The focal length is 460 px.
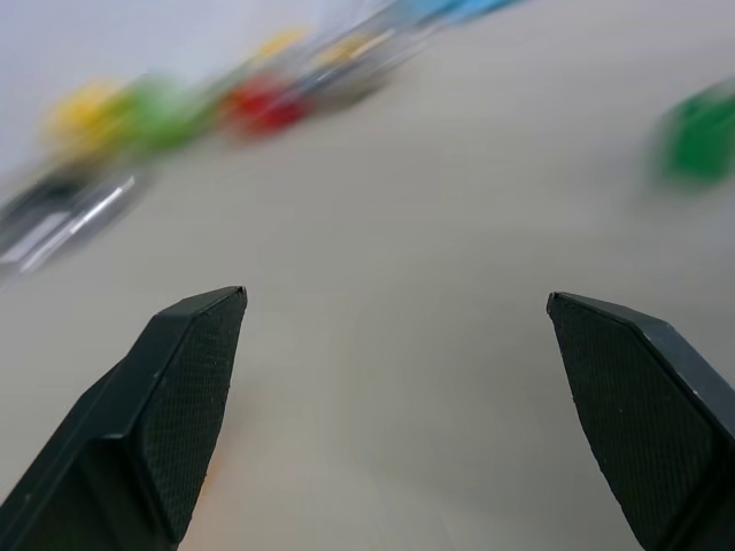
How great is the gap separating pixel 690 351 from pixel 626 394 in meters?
0.01

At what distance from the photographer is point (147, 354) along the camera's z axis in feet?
0.22

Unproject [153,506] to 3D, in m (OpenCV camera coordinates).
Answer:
(-0.030, 0.032, 0.062)

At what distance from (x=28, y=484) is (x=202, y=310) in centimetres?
3.3

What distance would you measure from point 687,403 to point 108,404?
0.08 metres

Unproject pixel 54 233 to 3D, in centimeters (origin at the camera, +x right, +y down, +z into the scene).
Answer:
(-25.7, -3.6, 36.8)

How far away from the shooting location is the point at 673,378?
0.06 m

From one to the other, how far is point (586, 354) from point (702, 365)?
0.02 meters

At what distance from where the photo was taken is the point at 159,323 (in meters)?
0.07

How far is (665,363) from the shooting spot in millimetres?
66

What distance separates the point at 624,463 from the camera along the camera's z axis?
0.241ft

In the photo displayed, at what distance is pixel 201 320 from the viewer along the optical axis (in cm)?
7.6

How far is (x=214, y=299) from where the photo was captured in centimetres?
8.6

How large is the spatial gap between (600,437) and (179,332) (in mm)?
75

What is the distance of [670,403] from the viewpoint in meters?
0.06

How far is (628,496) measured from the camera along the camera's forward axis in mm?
72

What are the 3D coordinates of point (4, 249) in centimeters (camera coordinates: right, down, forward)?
(-31.1, -2.4, 38.2)
